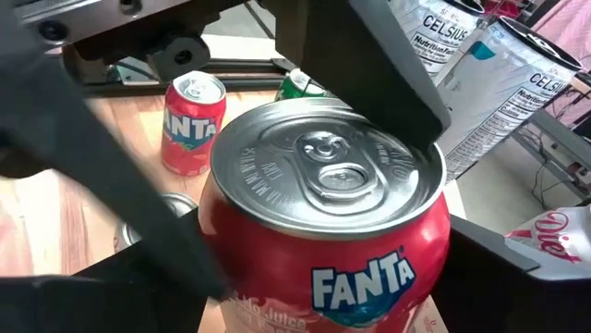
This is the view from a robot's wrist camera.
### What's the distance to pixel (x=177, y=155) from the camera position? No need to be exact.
35 centimeters

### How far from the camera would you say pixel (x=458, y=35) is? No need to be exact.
16 centimeters

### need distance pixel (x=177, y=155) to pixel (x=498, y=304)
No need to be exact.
34 centimeters

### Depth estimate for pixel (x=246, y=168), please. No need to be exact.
8 centimeters

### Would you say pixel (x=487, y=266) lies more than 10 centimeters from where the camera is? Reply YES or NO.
NO

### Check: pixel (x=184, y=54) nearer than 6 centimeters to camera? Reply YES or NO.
NO

